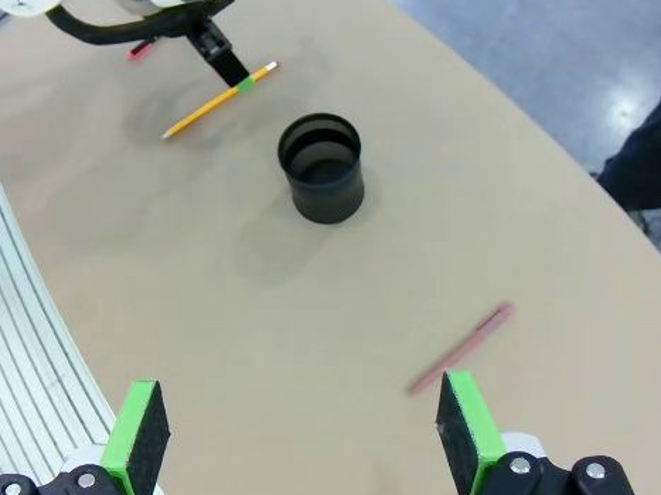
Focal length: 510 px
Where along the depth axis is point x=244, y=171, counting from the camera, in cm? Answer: I'd say 60.3 centimeters.
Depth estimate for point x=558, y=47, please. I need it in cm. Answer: It's 173.9 centimeters away.
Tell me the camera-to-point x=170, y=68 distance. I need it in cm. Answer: The camera is 67.1 centimeters from point x=170, y=68.
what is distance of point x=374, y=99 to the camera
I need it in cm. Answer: 61.9 centimeters from the camera.
